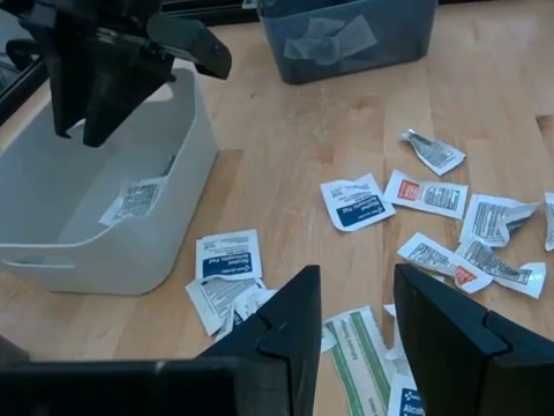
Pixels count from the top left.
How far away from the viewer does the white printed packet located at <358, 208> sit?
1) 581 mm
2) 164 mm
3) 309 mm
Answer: 3
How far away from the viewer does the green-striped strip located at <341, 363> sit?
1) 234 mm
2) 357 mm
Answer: 1
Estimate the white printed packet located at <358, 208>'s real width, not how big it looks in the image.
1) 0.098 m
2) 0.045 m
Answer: 2
